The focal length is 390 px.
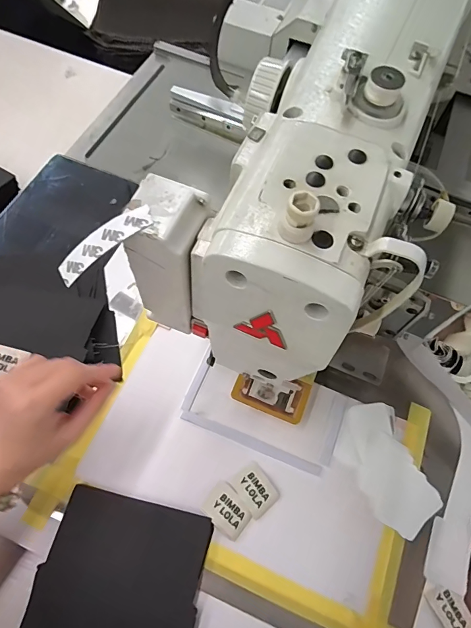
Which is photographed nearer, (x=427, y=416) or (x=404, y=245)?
(x=404, y=245)

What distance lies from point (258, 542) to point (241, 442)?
0.100 meters

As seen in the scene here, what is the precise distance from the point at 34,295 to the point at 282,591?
422 millimetres

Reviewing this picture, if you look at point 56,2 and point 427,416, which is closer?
point 427,416

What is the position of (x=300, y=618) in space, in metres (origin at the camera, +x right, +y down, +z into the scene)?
(0.061, 0.290, 0.350)

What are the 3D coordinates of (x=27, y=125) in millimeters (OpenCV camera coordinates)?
(-354, -319, 671)

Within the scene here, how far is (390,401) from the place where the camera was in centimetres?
44.5

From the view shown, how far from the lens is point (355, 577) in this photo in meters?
0.365

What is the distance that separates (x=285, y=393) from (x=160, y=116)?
51.7 cm

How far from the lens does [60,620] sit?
34.7 centimetres

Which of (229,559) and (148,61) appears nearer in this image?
(229,559)

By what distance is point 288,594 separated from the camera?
1.177 ft

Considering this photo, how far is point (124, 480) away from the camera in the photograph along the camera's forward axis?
388 mm

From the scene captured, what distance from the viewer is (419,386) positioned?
0.458 m

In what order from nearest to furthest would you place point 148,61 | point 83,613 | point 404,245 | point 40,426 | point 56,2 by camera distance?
point 404,245, point 40,426, point 83,613, point 148,61, point 56,2

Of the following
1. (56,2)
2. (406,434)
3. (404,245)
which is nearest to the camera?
(404,245)

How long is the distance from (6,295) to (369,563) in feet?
1.615

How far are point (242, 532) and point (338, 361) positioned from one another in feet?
0.681

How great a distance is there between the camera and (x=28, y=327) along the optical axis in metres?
0.419

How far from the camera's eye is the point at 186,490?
1.274ft

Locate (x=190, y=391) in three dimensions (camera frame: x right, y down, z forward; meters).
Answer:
(-0.052, 0.089, 0.436)

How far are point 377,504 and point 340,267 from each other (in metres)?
0.302

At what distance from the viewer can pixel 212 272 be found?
9.15 inches
